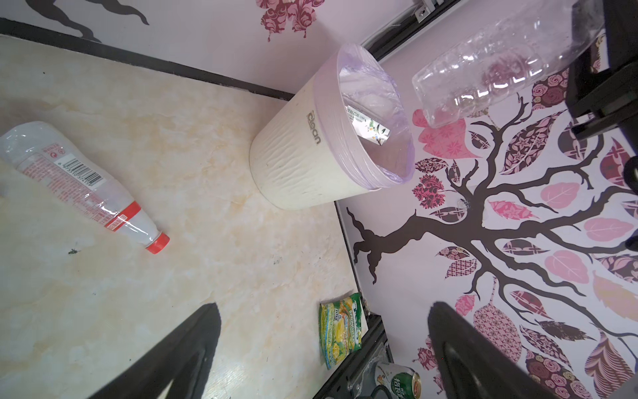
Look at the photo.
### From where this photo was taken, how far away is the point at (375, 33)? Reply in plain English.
It's 61.9 centimetres away.

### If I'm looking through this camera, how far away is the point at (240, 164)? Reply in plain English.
Looks like 51.4 centimetres.

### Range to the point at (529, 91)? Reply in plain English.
Roughly 45.9 centimetres from the viewpoint.

